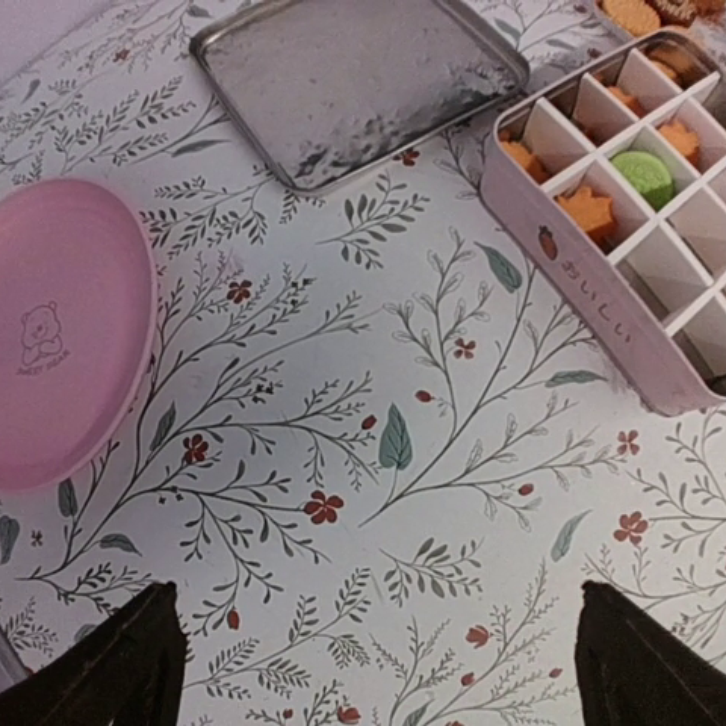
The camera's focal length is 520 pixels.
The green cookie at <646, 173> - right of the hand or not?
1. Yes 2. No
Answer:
1
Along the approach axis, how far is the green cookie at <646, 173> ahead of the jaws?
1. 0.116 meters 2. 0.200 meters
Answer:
2
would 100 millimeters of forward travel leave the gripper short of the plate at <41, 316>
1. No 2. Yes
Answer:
2
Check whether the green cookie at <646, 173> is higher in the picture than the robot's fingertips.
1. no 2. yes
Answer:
2
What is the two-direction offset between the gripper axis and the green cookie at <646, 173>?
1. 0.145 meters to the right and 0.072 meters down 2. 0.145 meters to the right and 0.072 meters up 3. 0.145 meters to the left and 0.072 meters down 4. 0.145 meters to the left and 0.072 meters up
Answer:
2
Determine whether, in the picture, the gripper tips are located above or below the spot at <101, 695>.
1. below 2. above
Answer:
2
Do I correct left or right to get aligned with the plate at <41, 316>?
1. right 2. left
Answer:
2
